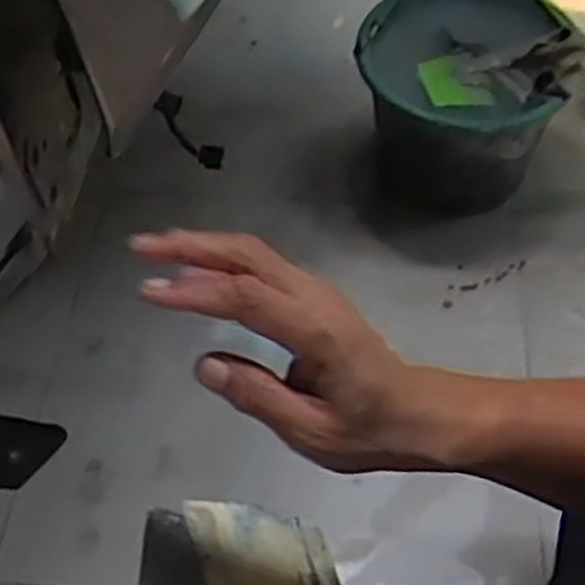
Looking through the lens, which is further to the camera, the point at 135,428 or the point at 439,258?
the point at 439,258

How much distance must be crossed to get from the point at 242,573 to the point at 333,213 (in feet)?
2.641

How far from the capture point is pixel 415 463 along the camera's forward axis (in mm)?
415

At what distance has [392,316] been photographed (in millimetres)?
1136

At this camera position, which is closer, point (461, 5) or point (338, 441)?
point (338, 441)

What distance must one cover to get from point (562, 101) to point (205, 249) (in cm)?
79.8

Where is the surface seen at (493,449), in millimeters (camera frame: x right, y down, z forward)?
(96, 75, 432)

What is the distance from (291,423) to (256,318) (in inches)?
1.93

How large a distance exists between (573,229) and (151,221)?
0.572 meters

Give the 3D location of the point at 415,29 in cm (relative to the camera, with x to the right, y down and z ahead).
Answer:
(16.0, -34.1, 116.1)

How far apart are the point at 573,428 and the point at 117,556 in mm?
718

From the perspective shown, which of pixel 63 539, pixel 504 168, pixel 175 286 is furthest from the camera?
pixel 504 168

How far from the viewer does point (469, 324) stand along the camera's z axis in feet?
3.707

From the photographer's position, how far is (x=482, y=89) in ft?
3.676

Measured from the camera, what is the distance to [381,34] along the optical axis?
45.79 inches

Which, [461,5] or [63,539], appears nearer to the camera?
[63,539]

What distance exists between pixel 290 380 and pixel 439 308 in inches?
31.06

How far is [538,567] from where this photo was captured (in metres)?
0.979

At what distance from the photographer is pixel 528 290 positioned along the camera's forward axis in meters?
1.161

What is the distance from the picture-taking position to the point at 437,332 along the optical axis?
3.678ft

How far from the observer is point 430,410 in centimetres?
40.9

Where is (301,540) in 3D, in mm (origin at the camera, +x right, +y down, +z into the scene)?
(6, 160, 573)

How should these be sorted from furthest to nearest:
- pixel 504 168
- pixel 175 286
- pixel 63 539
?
pixel 504 168
pixel 63 539
pixel 175 286
